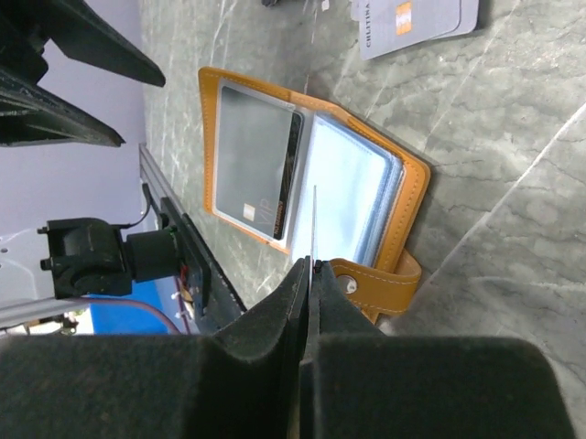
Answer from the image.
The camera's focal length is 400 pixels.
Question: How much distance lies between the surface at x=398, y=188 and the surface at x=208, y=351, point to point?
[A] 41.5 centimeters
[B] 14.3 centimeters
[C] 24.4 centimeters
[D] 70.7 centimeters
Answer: [B] 14.3 centimeters

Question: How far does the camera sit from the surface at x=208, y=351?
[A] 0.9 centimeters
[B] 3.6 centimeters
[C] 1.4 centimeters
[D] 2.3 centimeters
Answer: [B] 3.6 centimeters

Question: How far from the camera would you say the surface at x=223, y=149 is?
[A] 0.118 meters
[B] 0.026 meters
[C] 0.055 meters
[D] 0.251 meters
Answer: [D] 0.251 meters

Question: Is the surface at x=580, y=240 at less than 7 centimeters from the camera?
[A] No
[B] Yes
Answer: [A] No

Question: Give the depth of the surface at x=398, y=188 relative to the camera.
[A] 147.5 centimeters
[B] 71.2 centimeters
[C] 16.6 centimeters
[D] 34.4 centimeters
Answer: [C] 16.6 centimeters

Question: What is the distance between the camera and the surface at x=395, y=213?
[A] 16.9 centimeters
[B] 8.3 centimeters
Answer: [A] 16.9 centimeters

